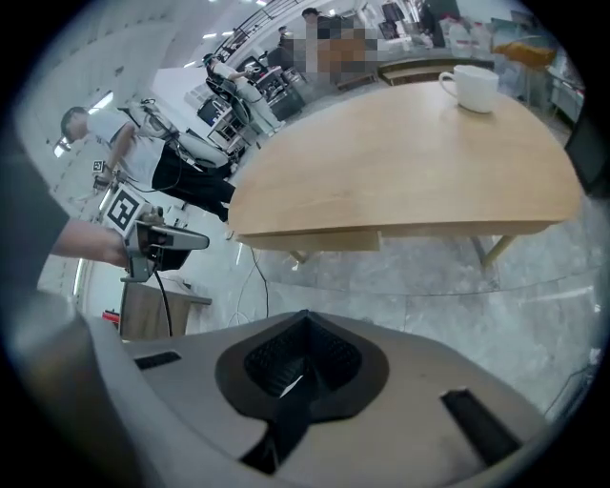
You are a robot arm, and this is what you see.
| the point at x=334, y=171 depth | 29cm. |
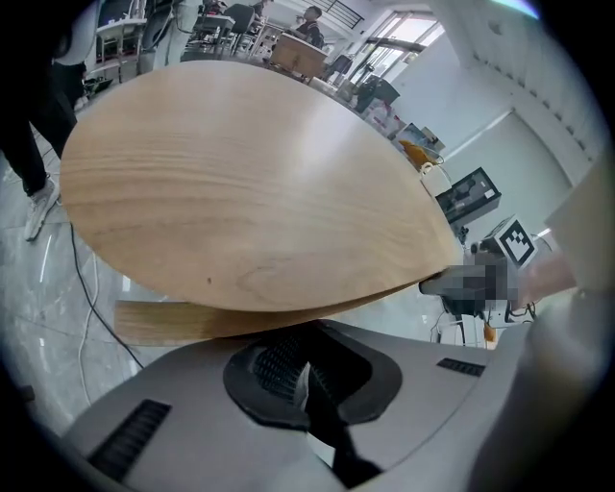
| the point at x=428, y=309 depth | 104cm. |
